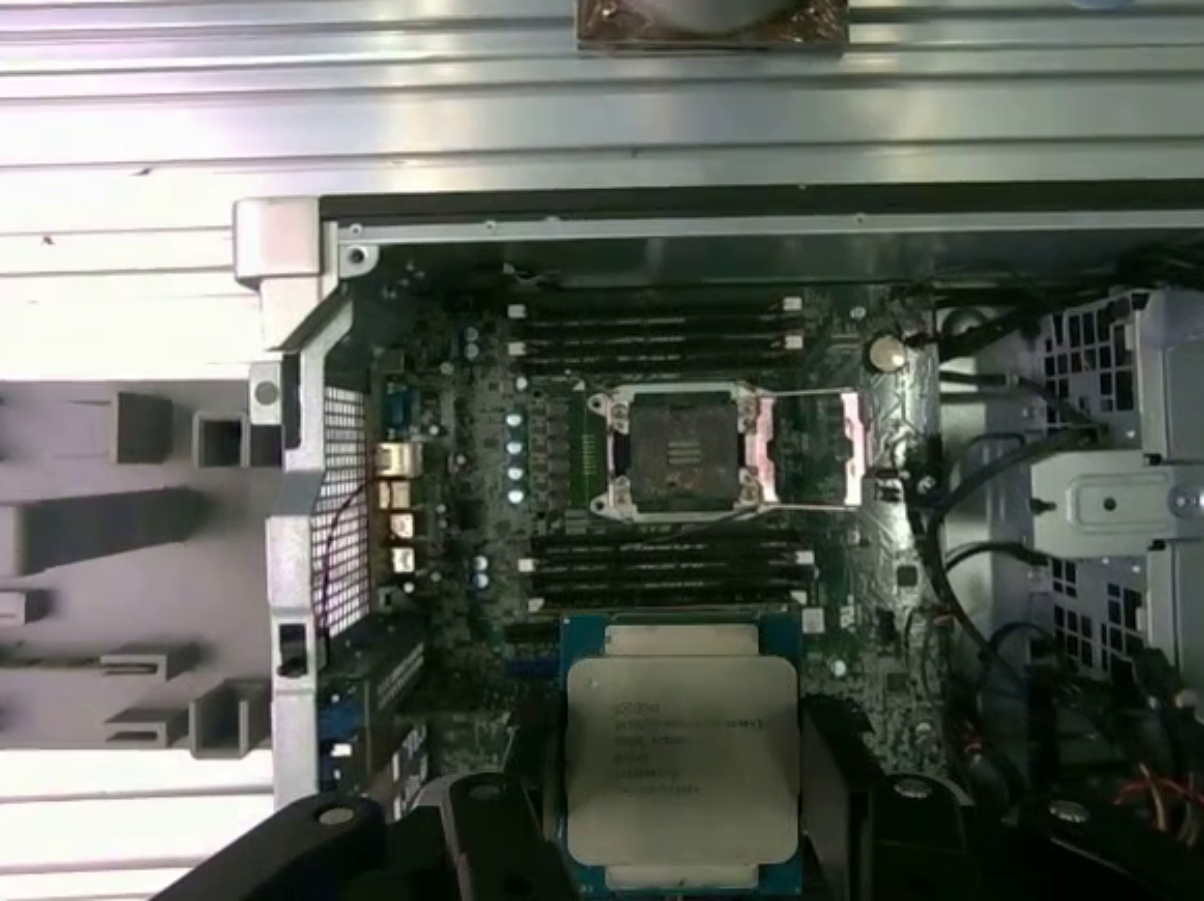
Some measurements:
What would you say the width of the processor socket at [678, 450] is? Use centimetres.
approx. 8.7 centimetres
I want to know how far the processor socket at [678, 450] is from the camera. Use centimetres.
approx. 45.2 centimetres
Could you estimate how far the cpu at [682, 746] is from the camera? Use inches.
approx. 6.0 inches
